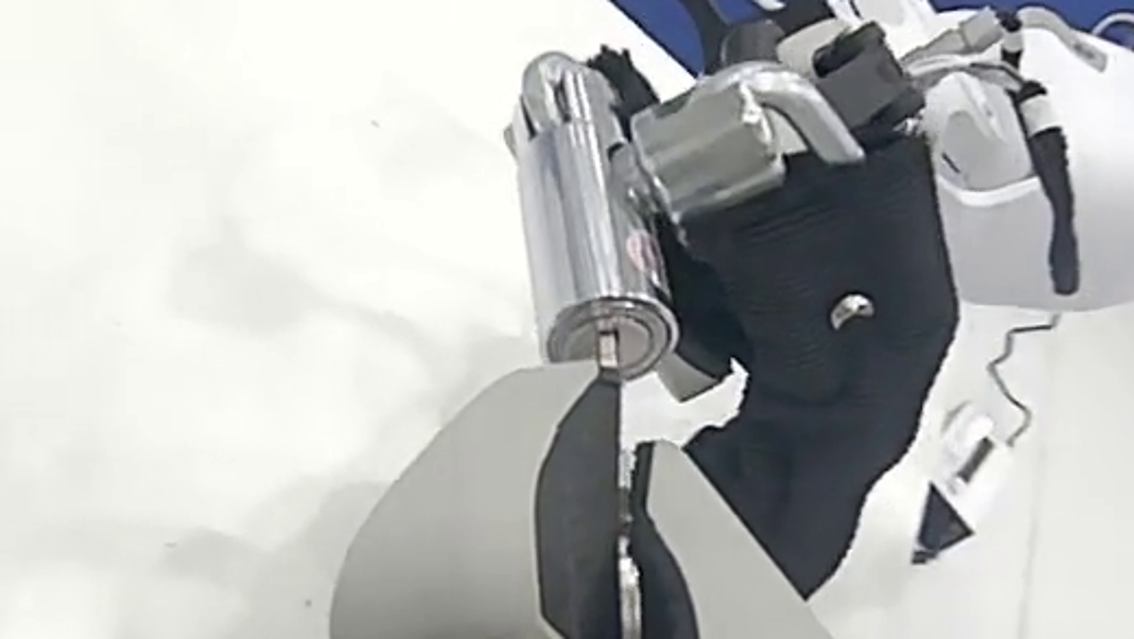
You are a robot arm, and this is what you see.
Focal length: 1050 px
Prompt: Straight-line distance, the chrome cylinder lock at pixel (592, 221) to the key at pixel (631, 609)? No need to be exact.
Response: 0.06m.

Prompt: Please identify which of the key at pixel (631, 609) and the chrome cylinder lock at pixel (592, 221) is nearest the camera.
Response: The key.

